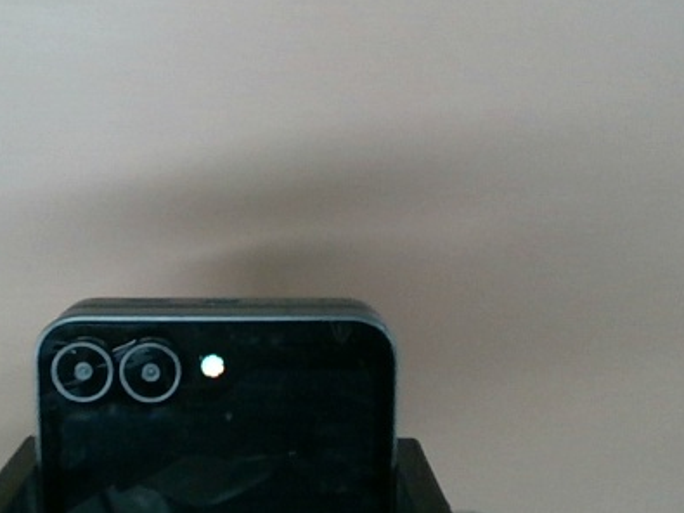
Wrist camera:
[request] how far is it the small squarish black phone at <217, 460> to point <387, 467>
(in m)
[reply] 0.034
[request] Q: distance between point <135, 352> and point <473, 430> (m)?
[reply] 0.221
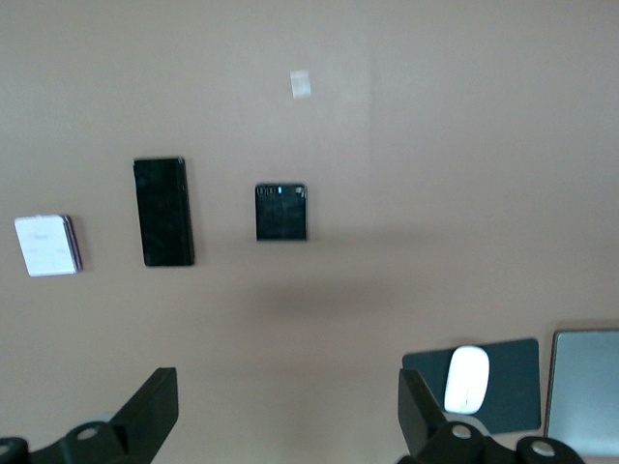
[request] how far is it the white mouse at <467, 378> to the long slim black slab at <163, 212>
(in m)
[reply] 0.514
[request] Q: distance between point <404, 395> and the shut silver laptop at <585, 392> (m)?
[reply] 0.599
